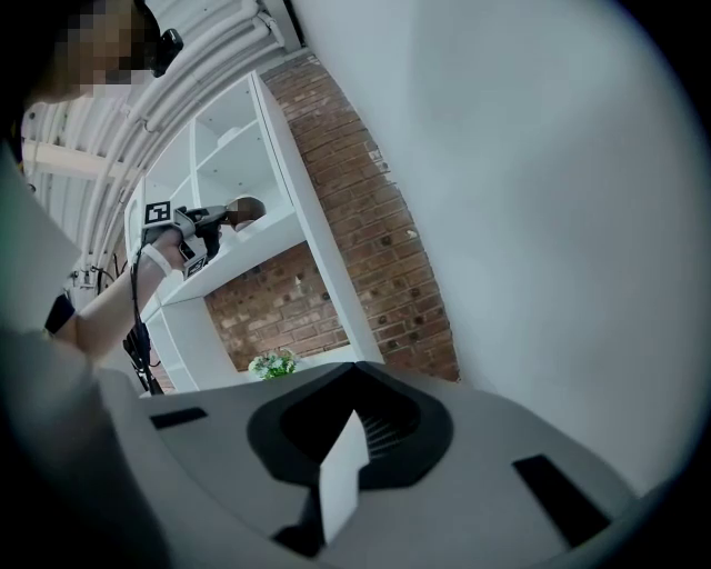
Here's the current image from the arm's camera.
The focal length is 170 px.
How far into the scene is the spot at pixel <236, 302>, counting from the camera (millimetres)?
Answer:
About 730mm from the camera.
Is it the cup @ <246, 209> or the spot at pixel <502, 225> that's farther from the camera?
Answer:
The cup @ <246, 209> is further.
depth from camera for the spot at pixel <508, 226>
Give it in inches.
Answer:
8.3in, roughly.
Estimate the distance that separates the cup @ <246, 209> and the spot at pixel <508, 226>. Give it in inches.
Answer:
They're about 21.0in apart.
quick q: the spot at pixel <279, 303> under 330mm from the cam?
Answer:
No.
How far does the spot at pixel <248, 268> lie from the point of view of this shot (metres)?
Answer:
It's about 0.602m away.
